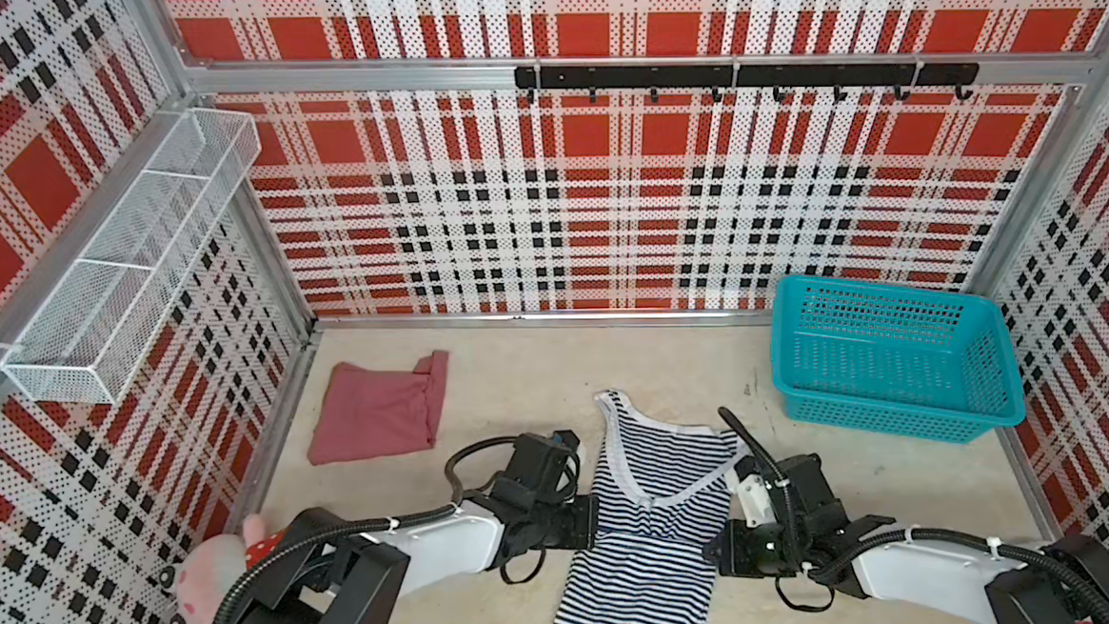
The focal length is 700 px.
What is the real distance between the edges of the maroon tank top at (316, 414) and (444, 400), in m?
0.201
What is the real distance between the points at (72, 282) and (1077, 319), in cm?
123.3
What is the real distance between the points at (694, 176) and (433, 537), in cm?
72.2
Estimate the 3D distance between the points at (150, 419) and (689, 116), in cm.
81.4
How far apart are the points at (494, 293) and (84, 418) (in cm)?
65.7
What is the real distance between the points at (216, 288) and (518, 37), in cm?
56.4
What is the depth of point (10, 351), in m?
0.625
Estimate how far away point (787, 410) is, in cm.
107.8
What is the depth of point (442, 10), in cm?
86.7
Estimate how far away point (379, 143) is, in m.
1.015
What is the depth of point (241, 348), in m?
1.092
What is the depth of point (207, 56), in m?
0.899
